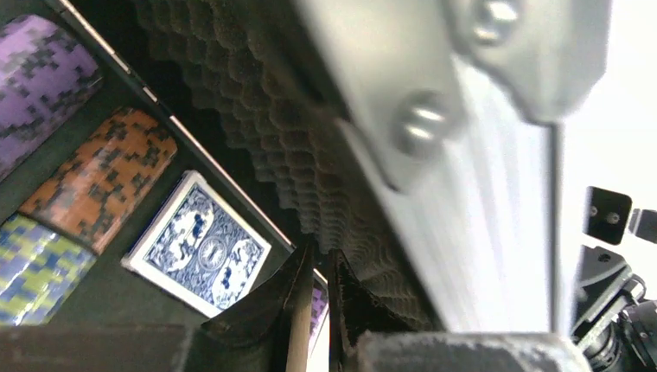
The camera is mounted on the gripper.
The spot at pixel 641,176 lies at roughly 0.586 m from the camera.
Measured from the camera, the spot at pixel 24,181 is 0.165 m away.
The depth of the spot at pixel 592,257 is 0.255 m.
